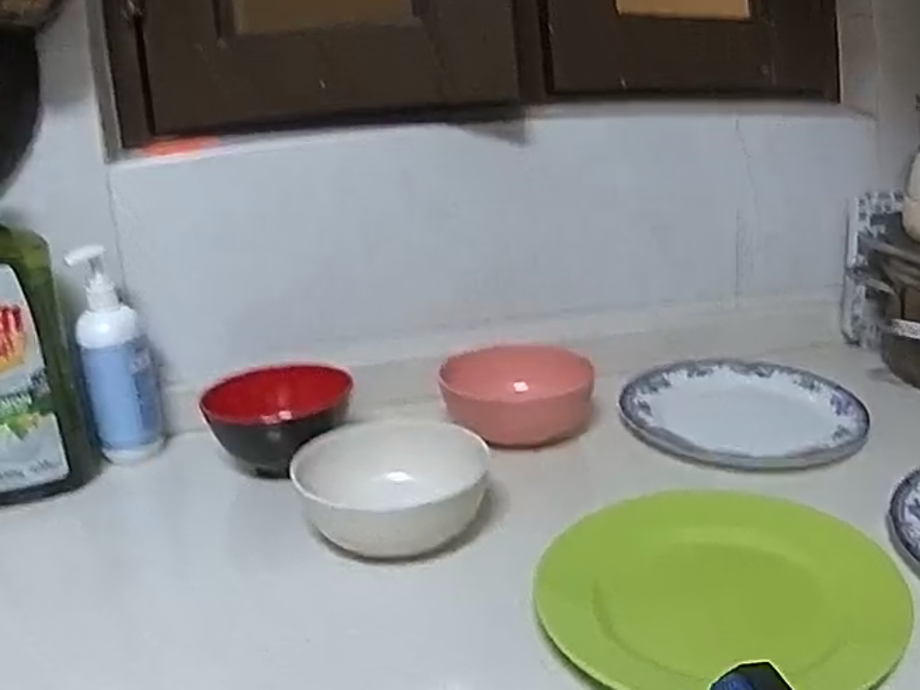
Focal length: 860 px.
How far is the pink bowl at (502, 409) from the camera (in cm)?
66.4
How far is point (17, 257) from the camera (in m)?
0.619
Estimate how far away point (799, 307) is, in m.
0.804
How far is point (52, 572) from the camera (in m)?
0.574
